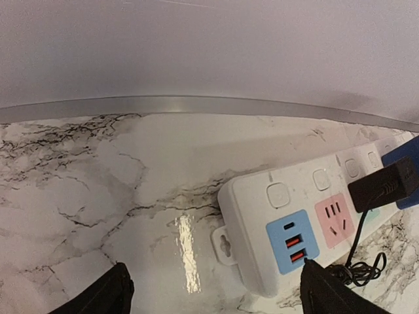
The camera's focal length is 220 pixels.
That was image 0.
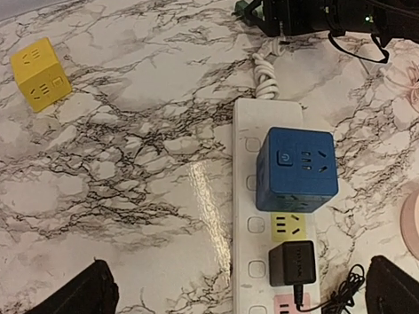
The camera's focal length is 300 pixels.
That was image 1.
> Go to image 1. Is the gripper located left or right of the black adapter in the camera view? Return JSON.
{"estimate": "left"}
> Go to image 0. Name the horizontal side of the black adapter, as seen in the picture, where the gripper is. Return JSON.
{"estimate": "left"}
